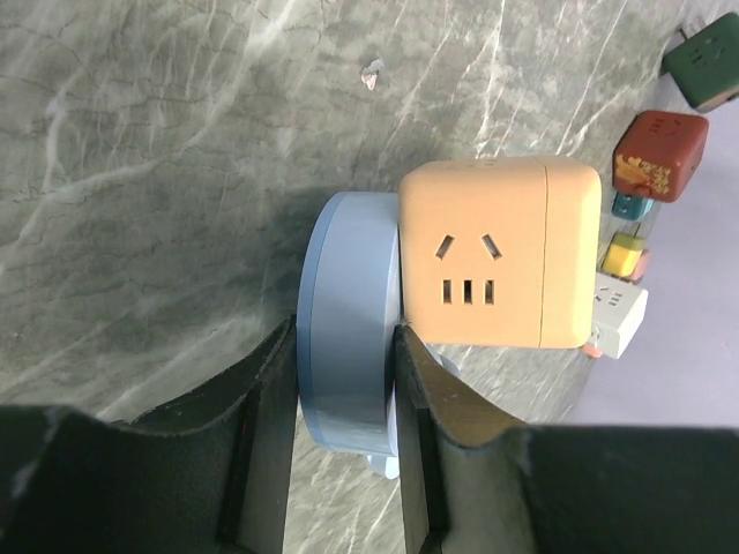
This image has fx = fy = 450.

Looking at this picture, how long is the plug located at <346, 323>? Looks like 8.7 centimetres.
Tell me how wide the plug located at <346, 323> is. Somewhere near 2.9 centimetres.
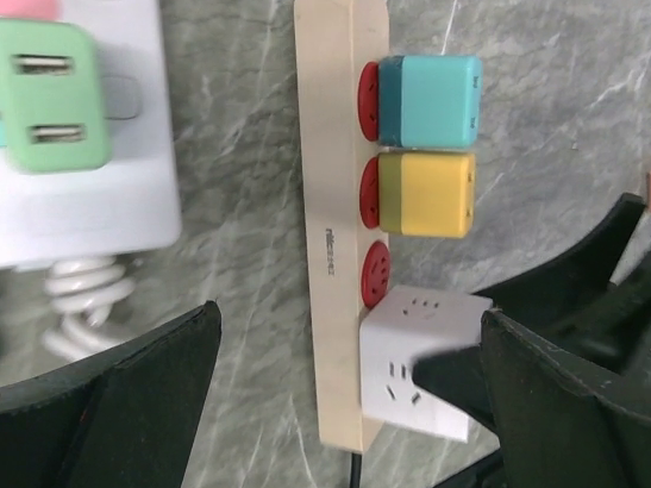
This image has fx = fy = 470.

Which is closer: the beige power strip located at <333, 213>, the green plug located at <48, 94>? It looks like the green plug is nearer.
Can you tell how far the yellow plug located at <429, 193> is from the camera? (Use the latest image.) The camera is 22.6 centimetres from the yellow plug located at <429, 193>.
